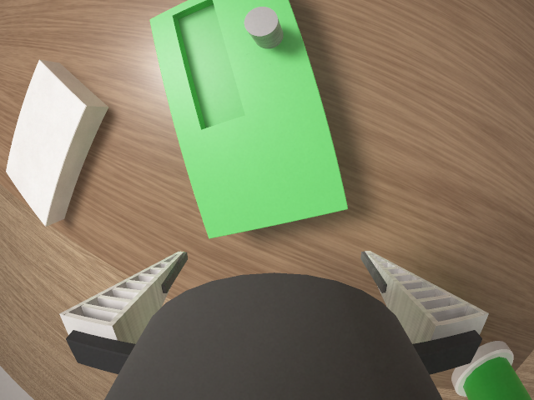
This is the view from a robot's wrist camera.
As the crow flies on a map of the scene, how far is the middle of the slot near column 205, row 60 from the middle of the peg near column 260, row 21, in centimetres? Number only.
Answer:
4.7
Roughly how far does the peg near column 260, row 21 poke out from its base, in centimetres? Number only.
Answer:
2.6
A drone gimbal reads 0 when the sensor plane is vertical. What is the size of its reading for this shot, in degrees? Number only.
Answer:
73
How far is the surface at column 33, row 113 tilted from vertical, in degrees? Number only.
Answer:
90
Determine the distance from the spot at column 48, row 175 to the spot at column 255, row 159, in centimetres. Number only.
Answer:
24.1
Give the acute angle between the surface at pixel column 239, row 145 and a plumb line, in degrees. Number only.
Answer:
90
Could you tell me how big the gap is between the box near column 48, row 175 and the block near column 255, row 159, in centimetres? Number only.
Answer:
9.5
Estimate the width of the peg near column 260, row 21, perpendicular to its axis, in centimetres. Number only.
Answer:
2.0
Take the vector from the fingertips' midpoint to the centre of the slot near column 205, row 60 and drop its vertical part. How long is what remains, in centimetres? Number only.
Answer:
12.9
